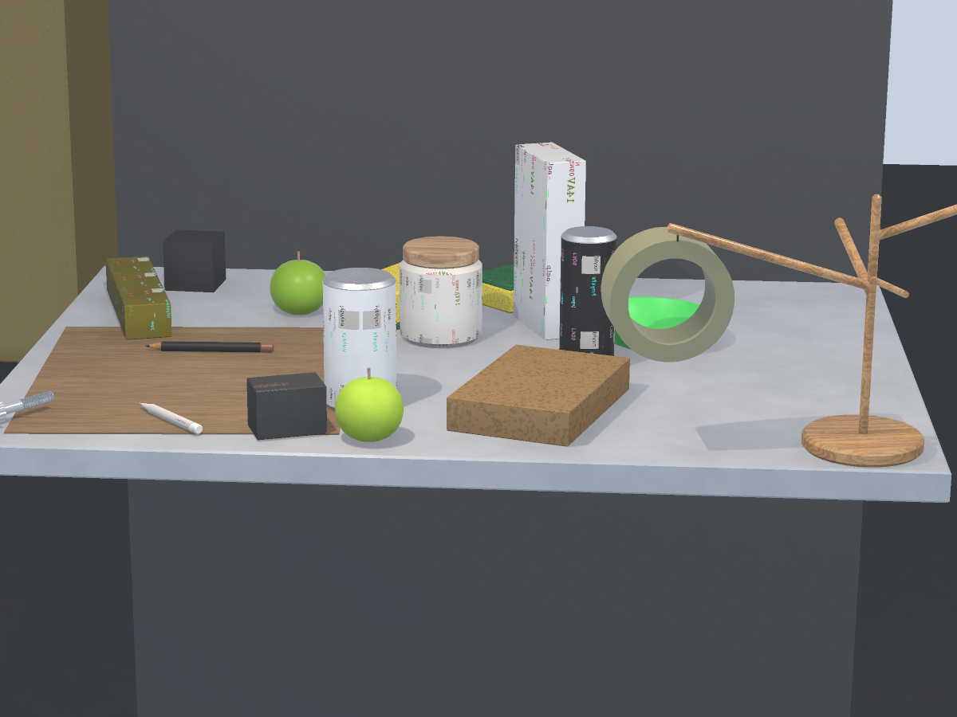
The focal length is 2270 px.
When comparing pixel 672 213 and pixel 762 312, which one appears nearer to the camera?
pixel 762 312

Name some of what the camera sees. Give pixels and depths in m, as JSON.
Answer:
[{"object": "box", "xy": [286, 405], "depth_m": 1.983}]

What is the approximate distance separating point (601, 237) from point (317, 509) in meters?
0.745

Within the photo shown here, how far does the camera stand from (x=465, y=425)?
200.8 cm

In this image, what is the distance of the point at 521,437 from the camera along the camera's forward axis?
1.991m

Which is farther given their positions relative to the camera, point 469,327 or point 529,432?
point 469,327

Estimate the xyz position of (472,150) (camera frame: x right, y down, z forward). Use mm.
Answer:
(-7, -239, 2611)

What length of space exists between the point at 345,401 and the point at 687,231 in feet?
1.081

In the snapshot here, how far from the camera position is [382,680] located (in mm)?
2816

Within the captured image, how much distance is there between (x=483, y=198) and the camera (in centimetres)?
262.7

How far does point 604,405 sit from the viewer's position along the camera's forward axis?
2065 mm

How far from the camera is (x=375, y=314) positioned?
2.027m

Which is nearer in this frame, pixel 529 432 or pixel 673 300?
pixel 529 432

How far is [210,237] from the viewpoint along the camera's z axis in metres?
2.459

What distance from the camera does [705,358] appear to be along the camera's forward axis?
7.322 feet

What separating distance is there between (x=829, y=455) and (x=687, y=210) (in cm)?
72.3

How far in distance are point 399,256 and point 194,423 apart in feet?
2.280

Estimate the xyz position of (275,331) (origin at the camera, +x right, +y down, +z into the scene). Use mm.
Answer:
(-206, -28, 2307)
